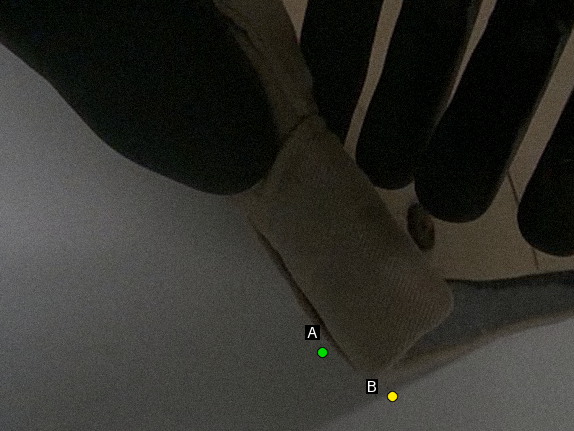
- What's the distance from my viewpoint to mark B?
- ~25.5 cm
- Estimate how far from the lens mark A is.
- ~24.9 cm
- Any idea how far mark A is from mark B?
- ~3.5 cm
